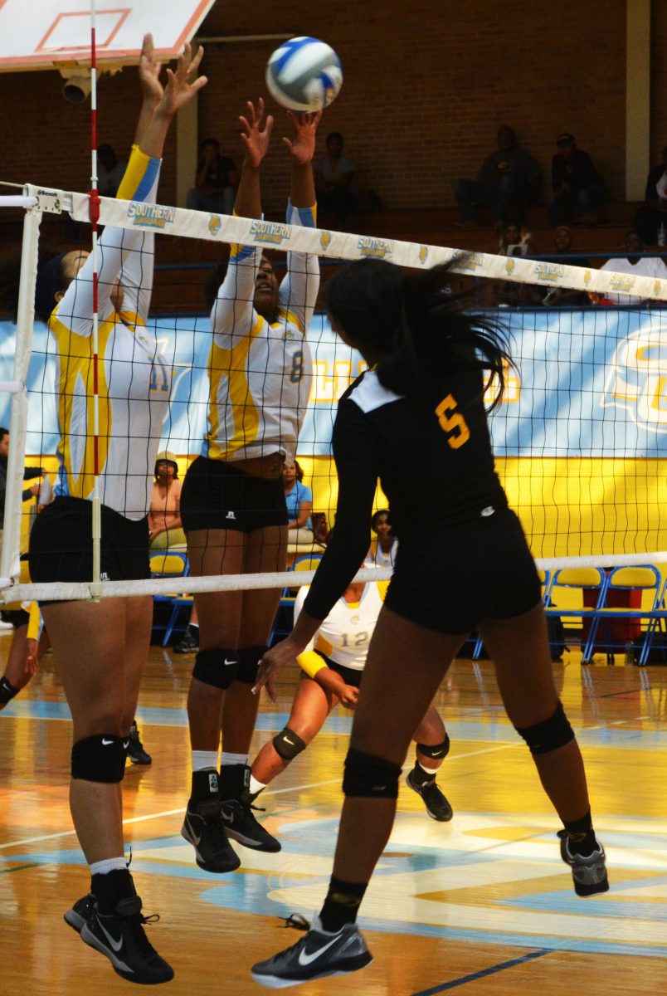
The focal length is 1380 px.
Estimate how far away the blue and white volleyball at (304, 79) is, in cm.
528.5
